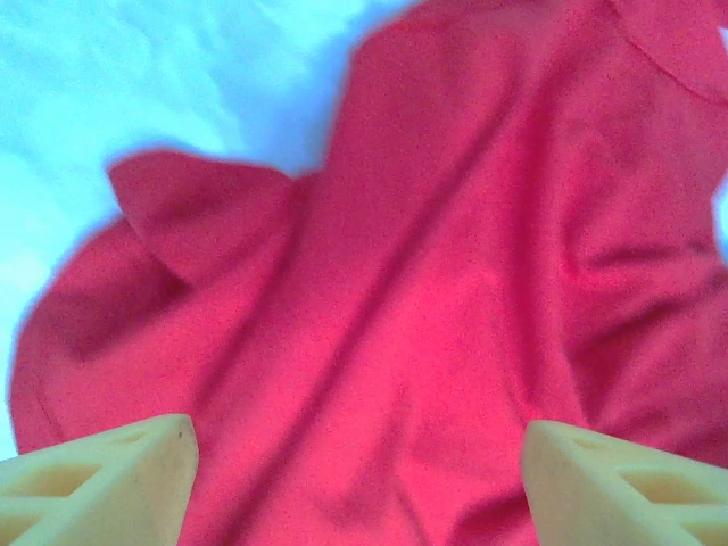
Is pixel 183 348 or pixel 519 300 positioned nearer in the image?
pixel 183 348

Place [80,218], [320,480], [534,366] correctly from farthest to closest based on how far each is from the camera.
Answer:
1. [534,366]
2. [320,480]
3. [80,218]

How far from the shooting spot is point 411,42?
0.714 feet

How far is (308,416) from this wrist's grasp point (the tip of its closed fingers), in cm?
10.0

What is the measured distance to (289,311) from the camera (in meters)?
0.19

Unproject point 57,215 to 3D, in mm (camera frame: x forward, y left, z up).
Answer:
(165, 112, 23)

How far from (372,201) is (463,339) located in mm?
83

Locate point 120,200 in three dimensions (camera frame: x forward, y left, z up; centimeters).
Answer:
(17.3, 9.2, 3.0)

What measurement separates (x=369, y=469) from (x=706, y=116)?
0.32 m

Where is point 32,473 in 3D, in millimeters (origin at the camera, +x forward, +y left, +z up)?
(69, 50, -31)

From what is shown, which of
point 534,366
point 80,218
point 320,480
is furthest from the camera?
point 534,366

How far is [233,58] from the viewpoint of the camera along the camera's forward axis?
190mm

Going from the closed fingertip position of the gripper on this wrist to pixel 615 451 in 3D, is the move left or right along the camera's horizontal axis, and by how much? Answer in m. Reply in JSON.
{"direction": "right", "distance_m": 0.043}

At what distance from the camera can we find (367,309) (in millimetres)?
201

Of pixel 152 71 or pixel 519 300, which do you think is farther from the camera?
pixel 519 300

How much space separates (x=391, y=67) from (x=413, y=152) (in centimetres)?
4.2

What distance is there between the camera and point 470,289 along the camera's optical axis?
0.23 metres

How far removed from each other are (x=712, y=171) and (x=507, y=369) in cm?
21.4

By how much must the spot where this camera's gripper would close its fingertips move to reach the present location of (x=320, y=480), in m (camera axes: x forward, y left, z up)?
(0.095, 0.016, -0.052)

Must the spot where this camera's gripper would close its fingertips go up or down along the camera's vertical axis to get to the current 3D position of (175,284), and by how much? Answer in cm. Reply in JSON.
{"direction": "up", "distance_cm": 3.1}

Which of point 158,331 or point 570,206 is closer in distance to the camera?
point 158,331

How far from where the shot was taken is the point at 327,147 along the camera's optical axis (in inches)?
8.04

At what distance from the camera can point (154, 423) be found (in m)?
0.09

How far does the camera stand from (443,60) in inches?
8.75

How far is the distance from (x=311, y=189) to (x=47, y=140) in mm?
102

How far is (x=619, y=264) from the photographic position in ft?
0.84

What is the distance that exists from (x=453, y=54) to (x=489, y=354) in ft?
0.50
